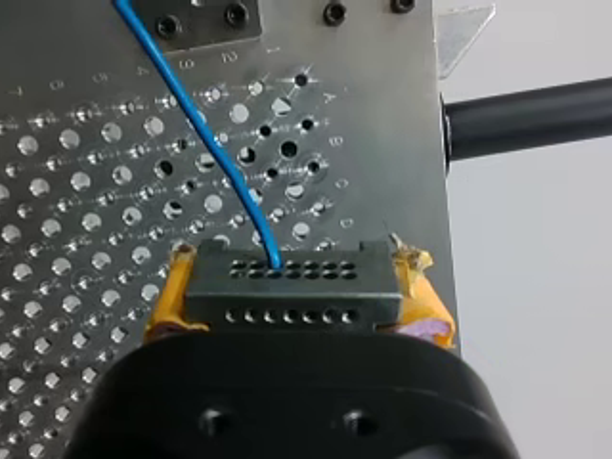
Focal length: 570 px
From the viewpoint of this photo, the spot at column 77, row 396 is 304 mm away.
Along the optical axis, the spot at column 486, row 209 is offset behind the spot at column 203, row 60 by 72 mm.
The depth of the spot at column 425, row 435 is 72 mm.
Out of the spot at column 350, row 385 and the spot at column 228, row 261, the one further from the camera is the spot at column 228, row 261.
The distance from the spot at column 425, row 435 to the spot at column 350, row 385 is 12 mm.
